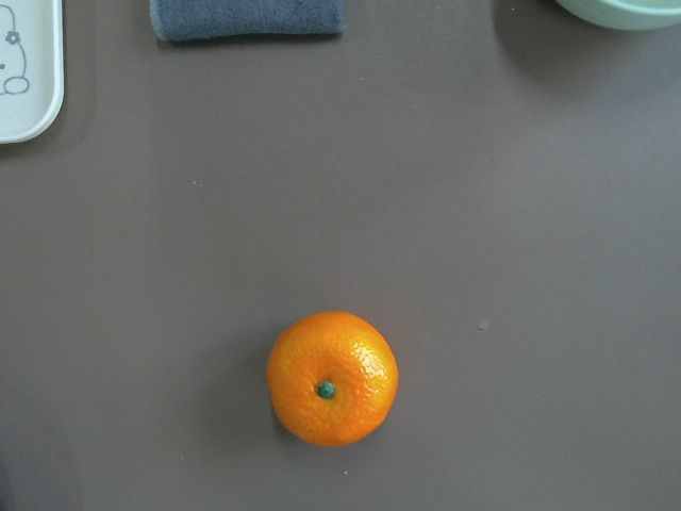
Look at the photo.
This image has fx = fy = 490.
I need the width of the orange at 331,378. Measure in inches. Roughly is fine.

3 inches

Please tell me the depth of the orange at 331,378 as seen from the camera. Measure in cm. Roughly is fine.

25 centimeters

